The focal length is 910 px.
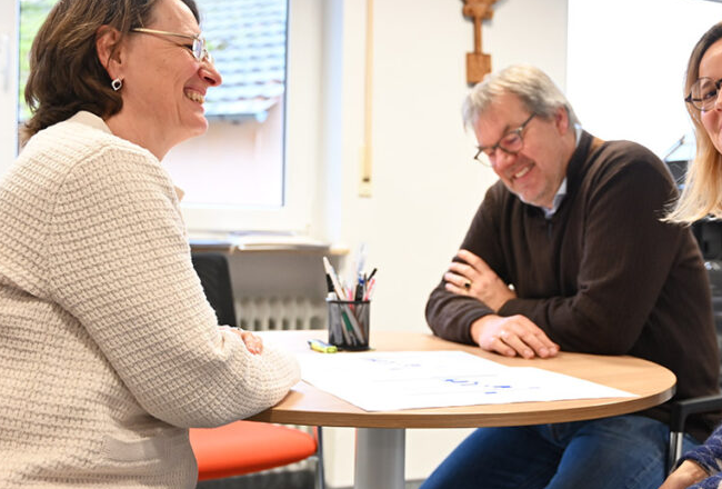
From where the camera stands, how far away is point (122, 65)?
1.34 metres

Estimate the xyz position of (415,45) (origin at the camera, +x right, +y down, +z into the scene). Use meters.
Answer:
(0.21, -0.74, 3.37)

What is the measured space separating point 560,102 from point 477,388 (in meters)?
0.91

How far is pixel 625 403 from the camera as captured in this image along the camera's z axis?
1.26 meters

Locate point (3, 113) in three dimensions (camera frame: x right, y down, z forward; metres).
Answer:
(-1.16, -0.42, 3.06)

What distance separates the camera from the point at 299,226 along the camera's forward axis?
3.48m

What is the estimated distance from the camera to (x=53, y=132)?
3.81 feet

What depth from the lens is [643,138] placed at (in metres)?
4.06

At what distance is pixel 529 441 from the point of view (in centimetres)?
188

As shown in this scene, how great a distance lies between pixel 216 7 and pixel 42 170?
2406 mm

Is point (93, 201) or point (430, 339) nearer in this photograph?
point (93, 201)

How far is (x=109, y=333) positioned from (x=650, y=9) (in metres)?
3.59

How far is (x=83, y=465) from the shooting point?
3.46ft

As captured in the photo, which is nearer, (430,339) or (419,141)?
(430,339)

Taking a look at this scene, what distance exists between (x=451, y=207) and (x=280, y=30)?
92cm

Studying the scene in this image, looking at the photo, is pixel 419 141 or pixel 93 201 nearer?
pixel 93 201

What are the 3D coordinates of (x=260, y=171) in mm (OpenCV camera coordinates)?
(-374, -273, 3448)

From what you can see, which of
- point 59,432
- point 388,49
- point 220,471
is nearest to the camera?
point 59,432

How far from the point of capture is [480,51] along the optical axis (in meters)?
3.45

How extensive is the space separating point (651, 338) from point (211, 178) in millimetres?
1972

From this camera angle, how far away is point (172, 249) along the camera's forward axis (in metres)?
1.11

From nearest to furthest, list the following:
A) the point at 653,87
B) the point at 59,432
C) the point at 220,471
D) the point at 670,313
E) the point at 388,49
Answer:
the point at 59,432 < the point at 670,313 < the point at 220,471 < the point at 388,49 < the point at 653,87

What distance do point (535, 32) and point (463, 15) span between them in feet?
1.12
